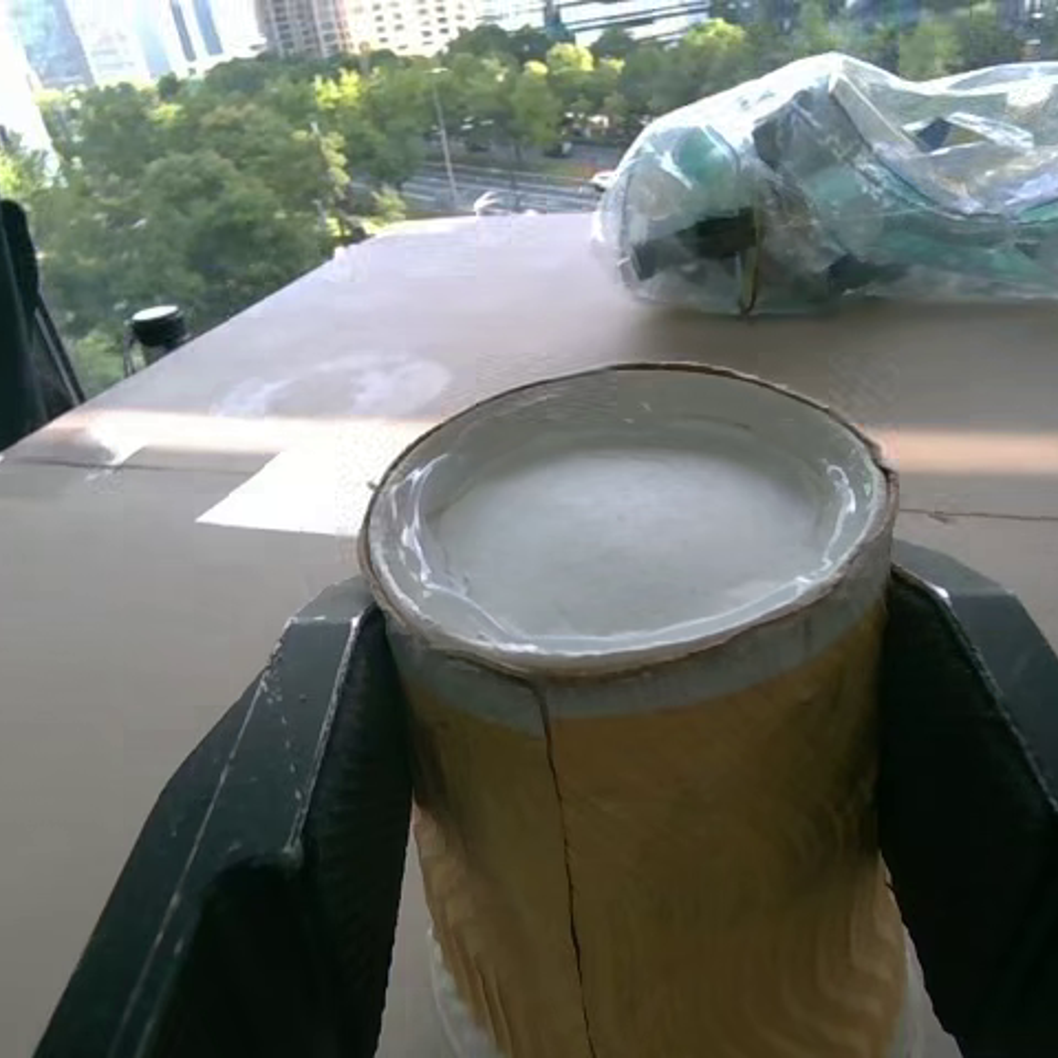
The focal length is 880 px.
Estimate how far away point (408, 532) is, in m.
0.089
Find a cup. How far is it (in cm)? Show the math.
Position in the image: (627, 563)
Endpoints: (410, 719), (875, 709)
Size in the image = √((875 − 410)² + (719 − 709)²) = 465 px
Real size ≈ 4.2 cm
Depth = focal length × real size ÷ size in the image = 880 × 4.2 ÷ 465 = 7.9 cm
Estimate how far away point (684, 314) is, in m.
0.422
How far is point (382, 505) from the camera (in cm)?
9.3
